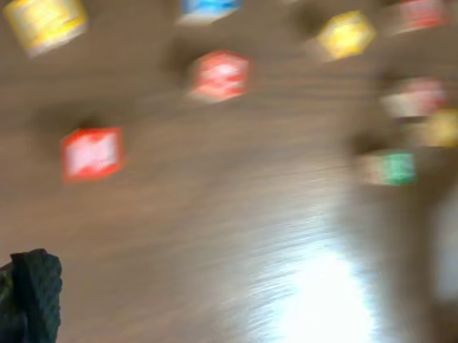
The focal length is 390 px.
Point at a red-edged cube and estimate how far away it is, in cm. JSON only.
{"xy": [91, 146], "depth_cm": 29.7}
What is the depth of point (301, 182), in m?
0.389
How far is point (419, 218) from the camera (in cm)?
46.0
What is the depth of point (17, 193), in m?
0.280
